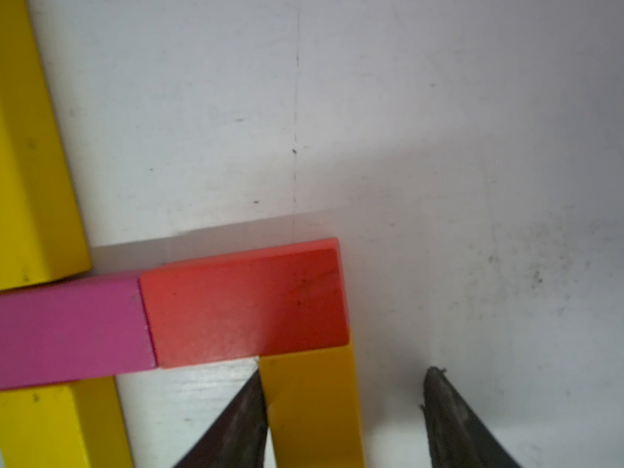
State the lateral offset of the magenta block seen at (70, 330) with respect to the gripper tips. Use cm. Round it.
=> Left by 9 centimeters.
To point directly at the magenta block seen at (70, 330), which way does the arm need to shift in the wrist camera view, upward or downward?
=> Up.
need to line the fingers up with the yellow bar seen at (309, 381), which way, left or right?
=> Left.
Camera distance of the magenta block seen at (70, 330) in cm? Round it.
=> ~8 centimeters.
